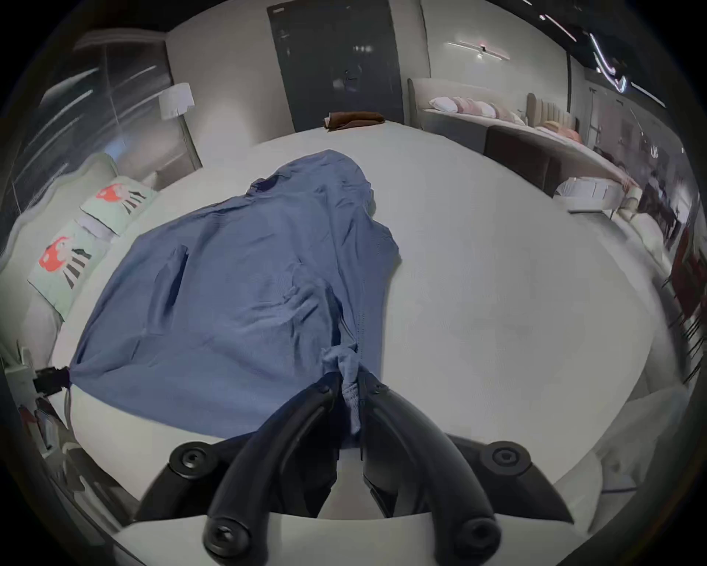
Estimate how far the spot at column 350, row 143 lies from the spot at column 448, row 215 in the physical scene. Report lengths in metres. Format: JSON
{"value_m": 0.468}
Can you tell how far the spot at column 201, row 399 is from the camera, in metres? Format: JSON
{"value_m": 0.126}
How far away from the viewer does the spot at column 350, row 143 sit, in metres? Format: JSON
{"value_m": 0.534}
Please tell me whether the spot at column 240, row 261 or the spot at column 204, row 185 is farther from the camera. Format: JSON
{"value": "spot at column 204, row 185"}
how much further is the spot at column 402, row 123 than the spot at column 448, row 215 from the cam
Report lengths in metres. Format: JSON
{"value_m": 2.038}
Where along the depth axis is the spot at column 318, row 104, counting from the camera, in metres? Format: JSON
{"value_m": 1.930}
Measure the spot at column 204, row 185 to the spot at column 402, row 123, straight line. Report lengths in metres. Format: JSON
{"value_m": 2.794}
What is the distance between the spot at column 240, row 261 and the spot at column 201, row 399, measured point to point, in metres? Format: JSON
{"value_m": 0.151}
